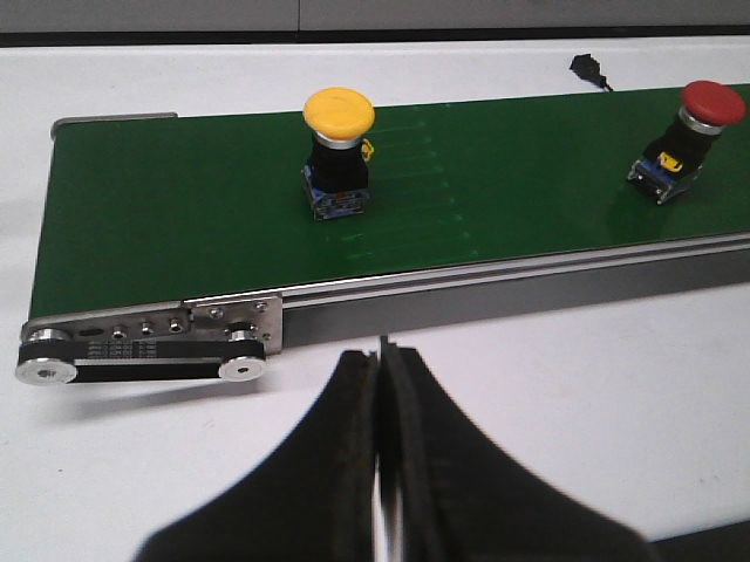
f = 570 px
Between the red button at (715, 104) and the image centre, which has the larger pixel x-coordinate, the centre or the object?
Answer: The object
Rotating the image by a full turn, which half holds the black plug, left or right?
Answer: Right
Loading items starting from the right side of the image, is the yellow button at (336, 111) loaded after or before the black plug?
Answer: After
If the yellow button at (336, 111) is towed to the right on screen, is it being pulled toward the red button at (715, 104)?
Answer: Yes
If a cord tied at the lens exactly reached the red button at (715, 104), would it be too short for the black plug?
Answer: Yes
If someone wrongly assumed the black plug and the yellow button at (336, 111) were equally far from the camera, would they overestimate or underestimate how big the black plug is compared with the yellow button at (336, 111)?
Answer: Underestimate
